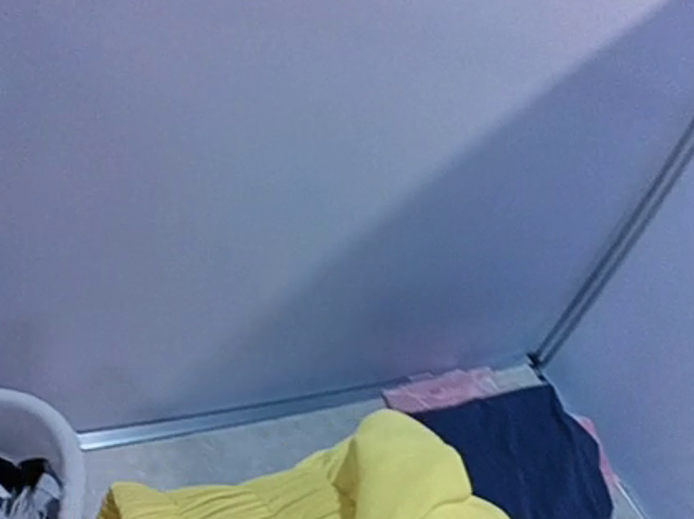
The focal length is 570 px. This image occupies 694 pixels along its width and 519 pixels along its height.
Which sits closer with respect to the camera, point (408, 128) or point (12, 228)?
point (12, 228)

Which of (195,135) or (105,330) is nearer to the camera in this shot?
(195,135)

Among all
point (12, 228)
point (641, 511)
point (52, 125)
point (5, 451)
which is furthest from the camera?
point (641, 511)

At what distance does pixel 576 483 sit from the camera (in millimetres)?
679

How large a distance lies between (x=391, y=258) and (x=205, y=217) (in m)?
0.232

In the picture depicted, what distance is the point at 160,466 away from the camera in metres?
0.596

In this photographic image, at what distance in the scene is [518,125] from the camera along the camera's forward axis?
0.579 metres

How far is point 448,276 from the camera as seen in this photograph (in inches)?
27.97

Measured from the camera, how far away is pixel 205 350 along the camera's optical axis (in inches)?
23.80

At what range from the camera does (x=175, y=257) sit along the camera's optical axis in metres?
0.506

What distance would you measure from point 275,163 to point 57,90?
0.646 feet

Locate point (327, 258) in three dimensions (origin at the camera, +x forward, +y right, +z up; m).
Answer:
(0.595, -0.021, 0.001)

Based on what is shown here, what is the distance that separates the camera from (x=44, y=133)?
37.4 cm

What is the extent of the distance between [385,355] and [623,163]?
42.5 centimetres

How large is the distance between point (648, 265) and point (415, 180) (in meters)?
0.474

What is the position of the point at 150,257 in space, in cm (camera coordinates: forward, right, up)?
(49.4, -17.8, 0.4)

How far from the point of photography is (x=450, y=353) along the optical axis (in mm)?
847

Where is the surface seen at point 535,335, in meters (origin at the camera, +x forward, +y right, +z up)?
(0.944, 0.327, -0.130)

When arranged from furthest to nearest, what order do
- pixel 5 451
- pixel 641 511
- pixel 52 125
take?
pixel 641 511 > pixel 5 451 > pixel 52 125

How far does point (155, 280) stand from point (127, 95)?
18.8cm

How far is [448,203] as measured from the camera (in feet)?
2.023

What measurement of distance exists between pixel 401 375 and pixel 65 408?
47.6 centimetres

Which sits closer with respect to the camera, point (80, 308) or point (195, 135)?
point (195, 135)
